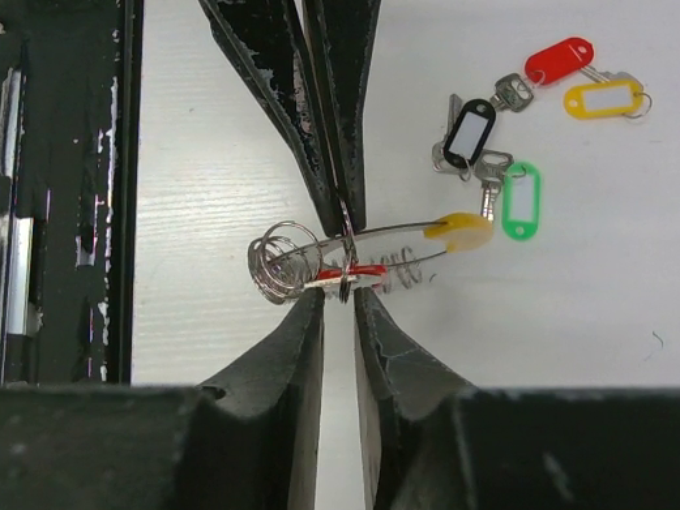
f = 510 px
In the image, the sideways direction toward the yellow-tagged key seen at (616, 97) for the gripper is right.
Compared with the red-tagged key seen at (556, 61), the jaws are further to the left in the image.
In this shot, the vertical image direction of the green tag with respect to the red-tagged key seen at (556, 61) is down.
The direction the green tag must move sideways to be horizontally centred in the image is left.
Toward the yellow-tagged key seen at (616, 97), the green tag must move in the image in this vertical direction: up.
